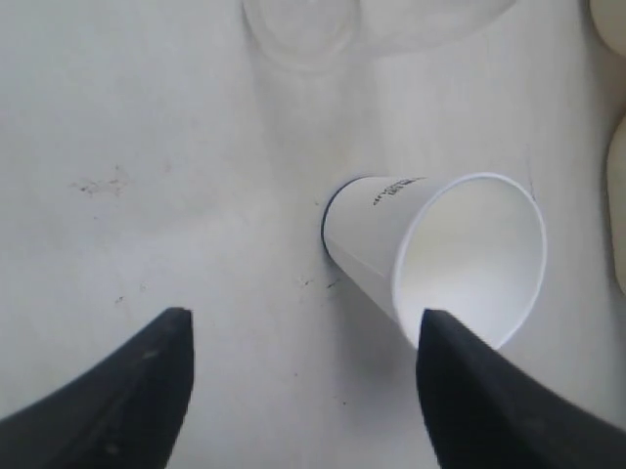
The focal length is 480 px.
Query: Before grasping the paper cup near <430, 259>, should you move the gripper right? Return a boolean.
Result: true
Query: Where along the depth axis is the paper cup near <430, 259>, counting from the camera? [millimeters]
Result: 255 mm
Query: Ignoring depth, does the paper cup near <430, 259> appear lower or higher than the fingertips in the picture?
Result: higher
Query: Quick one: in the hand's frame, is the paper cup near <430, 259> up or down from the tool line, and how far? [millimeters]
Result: down 39 mm
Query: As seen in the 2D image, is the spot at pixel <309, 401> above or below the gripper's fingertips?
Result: below
